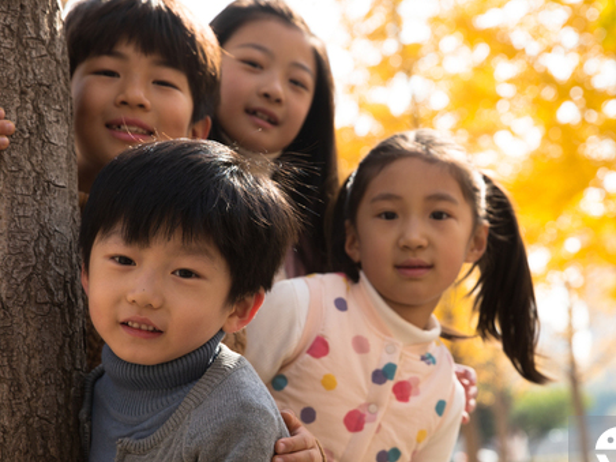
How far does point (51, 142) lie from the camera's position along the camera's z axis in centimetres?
162

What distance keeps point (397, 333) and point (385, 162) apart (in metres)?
0.55

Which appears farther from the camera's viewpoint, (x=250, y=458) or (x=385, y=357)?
(x=385, y=357)

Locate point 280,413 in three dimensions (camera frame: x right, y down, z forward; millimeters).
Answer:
(-56, 369, 1488)

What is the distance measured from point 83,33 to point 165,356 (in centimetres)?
105

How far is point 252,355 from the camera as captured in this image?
2062 millimetres

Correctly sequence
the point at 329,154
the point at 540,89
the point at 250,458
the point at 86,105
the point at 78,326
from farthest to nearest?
the point at 540,89 > the point at 329,154 > the point at 86,105 > the point at 78,326 > the point at 250,458

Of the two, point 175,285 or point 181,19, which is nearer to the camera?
point 175,285

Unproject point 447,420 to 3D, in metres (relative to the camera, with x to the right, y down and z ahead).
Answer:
(0.46, 0.62, 2.39)

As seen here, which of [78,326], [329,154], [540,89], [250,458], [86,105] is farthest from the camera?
[540,89]

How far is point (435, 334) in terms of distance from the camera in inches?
93.9

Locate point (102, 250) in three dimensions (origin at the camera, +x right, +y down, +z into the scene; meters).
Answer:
(-0.38, 0.04, 1.42)

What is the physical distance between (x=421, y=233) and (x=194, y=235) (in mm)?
1020

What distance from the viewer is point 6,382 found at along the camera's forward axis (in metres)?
1.44

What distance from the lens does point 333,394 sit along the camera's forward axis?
216 centimetres

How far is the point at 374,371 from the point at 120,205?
43.1 inches

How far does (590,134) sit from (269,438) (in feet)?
21.6

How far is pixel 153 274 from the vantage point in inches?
53.8

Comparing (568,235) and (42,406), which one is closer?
(42,406)

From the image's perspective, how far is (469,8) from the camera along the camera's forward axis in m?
7.37

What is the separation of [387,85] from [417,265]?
6785mm

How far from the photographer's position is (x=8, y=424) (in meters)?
1.43

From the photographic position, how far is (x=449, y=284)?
7.84 ft
